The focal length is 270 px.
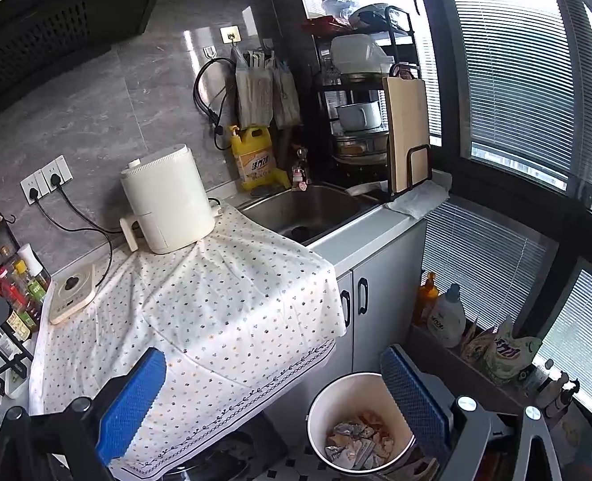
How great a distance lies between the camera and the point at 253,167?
92.1 centimetres

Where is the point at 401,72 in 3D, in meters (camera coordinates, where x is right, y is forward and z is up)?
(0.283, 0.583, 0.447)

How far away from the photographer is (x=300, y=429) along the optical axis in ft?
2.76

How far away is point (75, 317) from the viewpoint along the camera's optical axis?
515 mm

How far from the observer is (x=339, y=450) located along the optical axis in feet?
1.86

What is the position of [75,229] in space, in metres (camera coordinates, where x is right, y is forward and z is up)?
(-0.709, 0.680, 0.058)

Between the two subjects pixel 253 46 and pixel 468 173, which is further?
pixel 253 46

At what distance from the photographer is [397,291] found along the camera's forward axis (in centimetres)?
80.1

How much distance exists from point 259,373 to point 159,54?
964mm

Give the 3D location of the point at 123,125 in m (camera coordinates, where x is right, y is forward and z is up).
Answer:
(-0.523, 0.678, 0.379)

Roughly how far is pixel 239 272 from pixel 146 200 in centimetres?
30.5

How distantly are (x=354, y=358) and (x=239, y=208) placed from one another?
618 millimetres

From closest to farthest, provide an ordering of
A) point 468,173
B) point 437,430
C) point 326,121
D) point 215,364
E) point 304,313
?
point 437,430, point 215,364, point 304,313, point 468,173, point 326,121

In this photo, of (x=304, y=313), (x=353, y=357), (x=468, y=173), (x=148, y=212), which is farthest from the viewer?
(x=353, y=357)

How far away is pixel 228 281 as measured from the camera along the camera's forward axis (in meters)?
0.55

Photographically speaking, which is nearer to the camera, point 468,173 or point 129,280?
point 129,280

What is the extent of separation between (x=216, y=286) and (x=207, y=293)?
2.4 centimetres

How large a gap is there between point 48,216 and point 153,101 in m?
0.50

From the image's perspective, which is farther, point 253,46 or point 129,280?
point 253,46

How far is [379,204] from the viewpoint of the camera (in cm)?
72.4

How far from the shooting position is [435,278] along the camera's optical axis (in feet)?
3.14

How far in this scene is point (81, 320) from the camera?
0.51 meters

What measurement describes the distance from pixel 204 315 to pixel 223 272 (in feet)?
0.42
